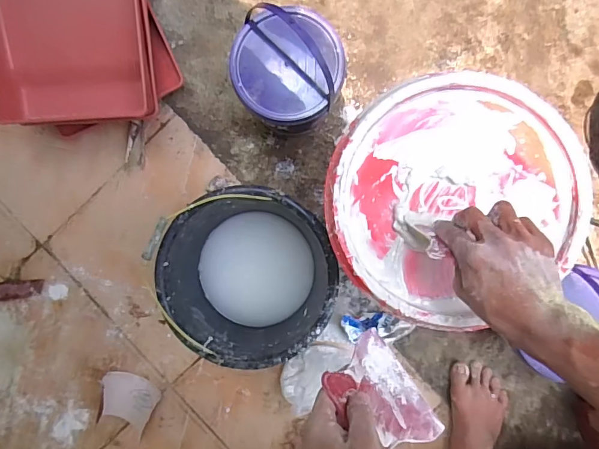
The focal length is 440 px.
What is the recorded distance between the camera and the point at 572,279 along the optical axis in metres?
0.696

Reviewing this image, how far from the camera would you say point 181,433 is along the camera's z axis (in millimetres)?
916

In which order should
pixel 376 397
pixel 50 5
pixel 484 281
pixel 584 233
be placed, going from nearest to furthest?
pixel 484 281 → pixel 376 397 → pixel 584 233 → pixel 50 5

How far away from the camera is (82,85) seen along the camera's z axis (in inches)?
32.85

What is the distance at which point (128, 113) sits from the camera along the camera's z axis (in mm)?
866

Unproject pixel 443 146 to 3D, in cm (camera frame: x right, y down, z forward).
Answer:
(17.4, -9.4, 53.8)

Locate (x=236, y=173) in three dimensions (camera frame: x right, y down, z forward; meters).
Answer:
(-0.127, -0.103, 0.897)

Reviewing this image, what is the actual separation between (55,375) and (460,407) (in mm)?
826

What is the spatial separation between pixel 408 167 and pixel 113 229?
63.3 cm

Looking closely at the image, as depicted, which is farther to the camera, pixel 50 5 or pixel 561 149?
pixel 50 5

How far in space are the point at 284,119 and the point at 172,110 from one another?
301 millimetres

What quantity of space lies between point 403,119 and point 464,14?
19.12 inches

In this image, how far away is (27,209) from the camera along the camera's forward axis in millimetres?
920

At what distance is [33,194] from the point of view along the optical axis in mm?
917

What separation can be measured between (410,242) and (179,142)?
0.557m

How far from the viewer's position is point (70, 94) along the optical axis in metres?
0.837

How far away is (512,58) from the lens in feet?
2.868

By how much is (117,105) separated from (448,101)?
62.8 centimetres

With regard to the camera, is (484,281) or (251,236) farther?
(251,236)

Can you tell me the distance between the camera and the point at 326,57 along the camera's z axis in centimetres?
70.3

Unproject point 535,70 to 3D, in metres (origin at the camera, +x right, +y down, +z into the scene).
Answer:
(0.467, -0.305, 0.878)

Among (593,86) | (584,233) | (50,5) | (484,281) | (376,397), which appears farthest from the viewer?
(593,86)

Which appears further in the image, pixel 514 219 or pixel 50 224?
pixel 50 224
